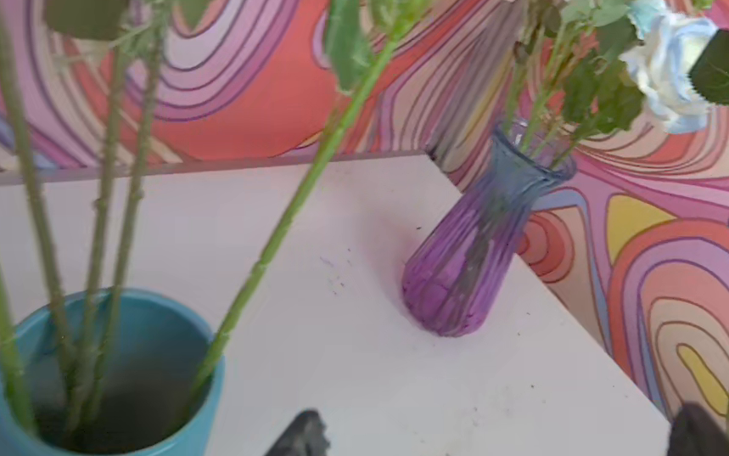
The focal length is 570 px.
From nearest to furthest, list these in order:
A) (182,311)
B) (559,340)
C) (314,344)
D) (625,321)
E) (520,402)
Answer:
(182,311) → (314,344) → (520,402) → (559,340) → (625,321)

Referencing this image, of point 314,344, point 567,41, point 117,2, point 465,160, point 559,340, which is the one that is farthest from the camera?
point 465,160

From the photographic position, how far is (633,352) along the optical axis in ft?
2.550

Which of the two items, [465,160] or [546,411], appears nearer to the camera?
[546,411]

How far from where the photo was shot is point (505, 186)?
0.550 m

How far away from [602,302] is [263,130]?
20.44 inches

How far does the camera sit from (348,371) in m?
0.566

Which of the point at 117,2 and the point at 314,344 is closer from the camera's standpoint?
the point at 117,2

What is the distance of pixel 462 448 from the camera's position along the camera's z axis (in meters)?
0.550

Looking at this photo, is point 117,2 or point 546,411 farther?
point 546,411

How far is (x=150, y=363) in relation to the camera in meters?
0.268

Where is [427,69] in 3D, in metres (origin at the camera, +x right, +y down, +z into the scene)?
(0.097, -0.225, 0.844)

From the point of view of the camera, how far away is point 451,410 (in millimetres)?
577

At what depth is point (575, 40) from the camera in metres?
0.510

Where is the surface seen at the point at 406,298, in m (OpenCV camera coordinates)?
(0.052, 0.068, 0.644)

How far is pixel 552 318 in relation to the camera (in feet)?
2.454

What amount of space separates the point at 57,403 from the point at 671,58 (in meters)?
0.357

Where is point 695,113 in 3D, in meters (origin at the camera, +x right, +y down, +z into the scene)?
(0.230, -0.072, 0.353)

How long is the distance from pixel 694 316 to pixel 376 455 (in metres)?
0.460

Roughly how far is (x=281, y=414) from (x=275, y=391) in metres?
0.021

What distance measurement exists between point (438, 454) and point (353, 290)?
0.588 ft

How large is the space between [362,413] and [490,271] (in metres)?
0.180

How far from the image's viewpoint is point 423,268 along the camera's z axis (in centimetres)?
63.1
